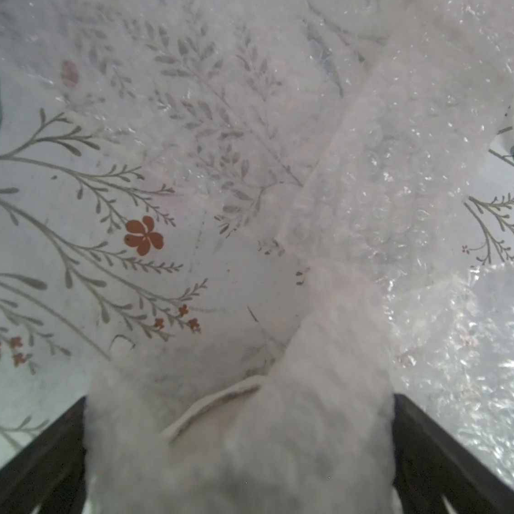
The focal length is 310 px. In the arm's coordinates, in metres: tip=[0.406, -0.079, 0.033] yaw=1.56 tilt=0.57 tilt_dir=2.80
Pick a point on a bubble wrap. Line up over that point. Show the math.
Bubble wrap: at (494, 351)
Spot straight below the gripper: (239, 378)
Gap right in the picture ≈ 0.122 m
Gap up in the picture ≈ 0.003 m
Picture right, in the arm's axes = (cos(yaw), sin(yaw)) = (cos(1.56), sin(1.56)) = (0.011, 1.000)
Picture up, in the arm's axes = (-sin(yaw), cos(yaw)) = (-1.000, 0.011)
Move = gap right × picture right + gap up × picture up = 0.122 × (0.011, 1.000) + 0.003 × (-1.000, 0.011) = (-0.002, 0.122) m
Goal = tip + move = (0.406, -0.079) + (-0.002, 0.122) = (0.404, 0.043) m
Length of the move = √((-0.002)² + 0.122²) = 0.122 m
Lined up to begin with (within 0.02 m)? 0.122 ≥ 0.02, so no
